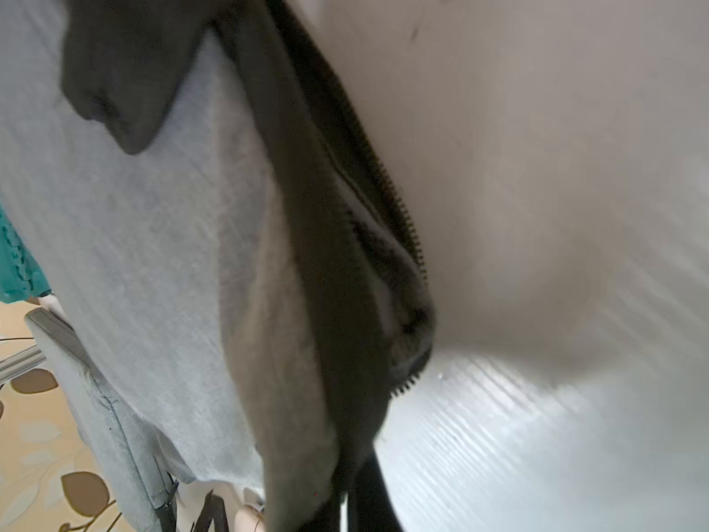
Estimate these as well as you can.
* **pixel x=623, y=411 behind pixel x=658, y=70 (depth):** 2.4cm.
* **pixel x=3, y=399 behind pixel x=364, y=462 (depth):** 56.6cm.
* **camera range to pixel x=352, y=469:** 7.2cm.
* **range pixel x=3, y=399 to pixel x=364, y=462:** 103.2cm.
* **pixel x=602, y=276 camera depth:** 7.3cm.
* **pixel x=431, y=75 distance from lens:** 7.4cm.
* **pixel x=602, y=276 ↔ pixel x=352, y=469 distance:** 7.2cm.
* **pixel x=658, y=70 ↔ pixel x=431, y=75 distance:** 4.1cm.
